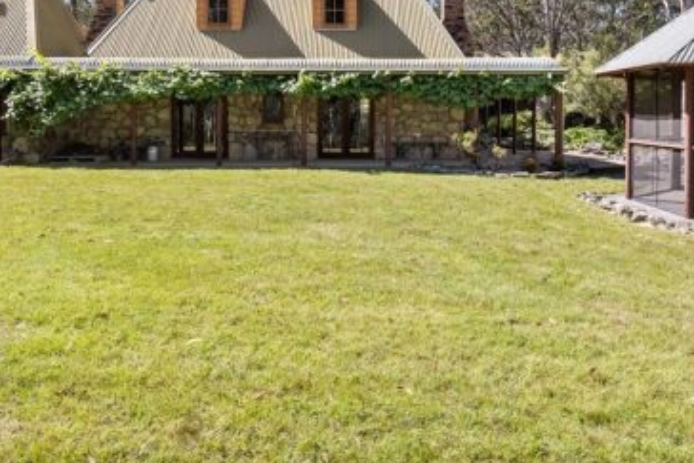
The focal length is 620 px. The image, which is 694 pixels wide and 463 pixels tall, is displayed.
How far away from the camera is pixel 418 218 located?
926cm

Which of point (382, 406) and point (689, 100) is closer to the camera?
point (382, 406)

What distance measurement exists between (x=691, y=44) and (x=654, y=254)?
3.66 metres

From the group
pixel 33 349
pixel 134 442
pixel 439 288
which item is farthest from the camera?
pixel 439 288

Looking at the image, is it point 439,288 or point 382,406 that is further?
point 439,288

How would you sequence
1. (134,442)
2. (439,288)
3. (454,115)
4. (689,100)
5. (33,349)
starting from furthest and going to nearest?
(454,115) > (689,100) > (439,288) > (33,349) > (134,442)

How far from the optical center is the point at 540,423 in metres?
3.74

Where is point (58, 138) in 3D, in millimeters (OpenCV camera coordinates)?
(-7472, -2537, 16101)

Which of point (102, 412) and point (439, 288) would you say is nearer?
point (102, 412)

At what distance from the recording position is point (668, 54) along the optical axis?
9.11 meters

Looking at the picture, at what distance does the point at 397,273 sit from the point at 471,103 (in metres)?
9.76

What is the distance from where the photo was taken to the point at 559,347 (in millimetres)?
4760

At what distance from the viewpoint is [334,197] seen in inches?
421

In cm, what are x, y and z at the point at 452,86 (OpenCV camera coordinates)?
(268, -370, 1509)

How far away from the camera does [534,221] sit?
9277 mm

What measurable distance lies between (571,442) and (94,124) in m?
15.7

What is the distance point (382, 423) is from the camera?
3.73m

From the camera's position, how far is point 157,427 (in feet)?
11.9

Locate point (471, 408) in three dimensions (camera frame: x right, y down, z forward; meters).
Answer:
(0.76, 1.02, 3.91)

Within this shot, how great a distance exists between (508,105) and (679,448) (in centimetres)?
1736

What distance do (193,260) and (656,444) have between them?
4675mm

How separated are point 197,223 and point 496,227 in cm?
414

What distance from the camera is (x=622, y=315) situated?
549 centimetres
